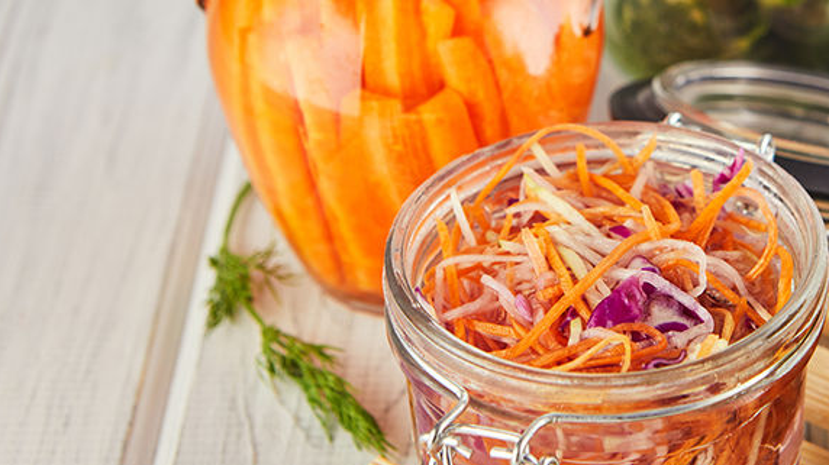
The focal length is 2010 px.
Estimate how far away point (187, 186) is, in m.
0.610
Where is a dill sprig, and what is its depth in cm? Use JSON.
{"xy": [283, 344], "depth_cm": 53.3}
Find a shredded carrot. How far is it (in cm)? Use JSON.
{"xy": [538, 139], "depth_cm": 47.5}
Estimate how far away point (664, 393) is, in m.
0.407
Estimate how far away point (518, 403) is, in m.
0.411
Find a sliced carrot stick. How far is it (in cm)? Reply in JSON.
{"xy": [287, 162], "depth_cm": 50.7}
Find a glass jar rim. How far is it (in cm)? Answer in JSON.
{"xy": [636, 378], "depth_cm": 40.2}
